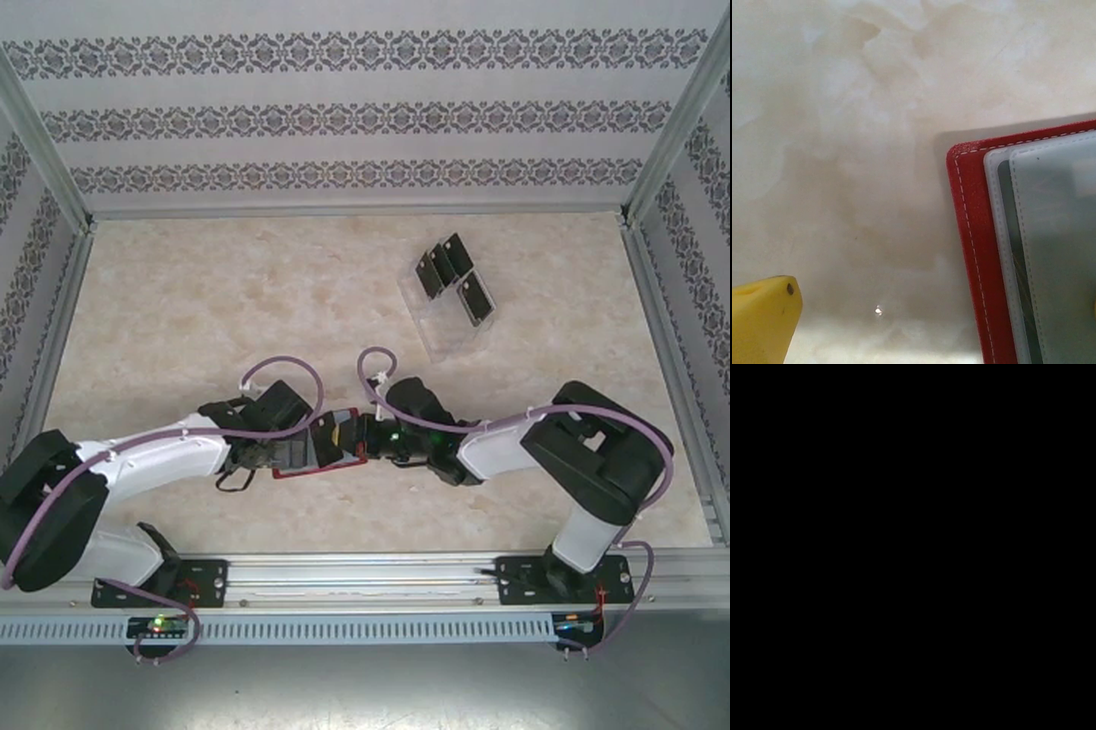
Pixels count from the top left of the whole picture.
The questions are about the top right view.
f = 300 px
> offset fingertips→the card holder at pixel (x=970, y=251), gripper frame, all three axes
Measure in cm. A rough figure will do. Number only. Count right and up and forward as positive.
(1, 1, 1)
